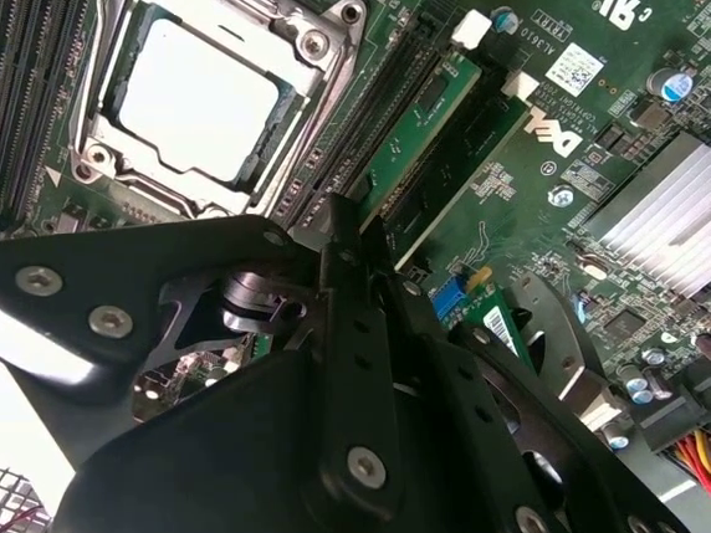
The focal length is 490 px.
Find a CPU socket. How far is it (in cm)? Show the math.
Position in the image: (218, 78)
Edge pixels: (91, 53), (324, 122)
Size in the image = sqrt((324 - 91)^2 + (122 - 53)^2) = 243 px
Physical size: about 7.7 cm
Distance = focal length * physical size / size in the image = 490 * 7.7 / 243 = 15.5 cm
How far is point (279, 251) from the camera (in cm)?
11.7
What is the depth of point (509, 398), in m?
0.109
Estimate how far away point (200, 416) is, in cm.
7.0
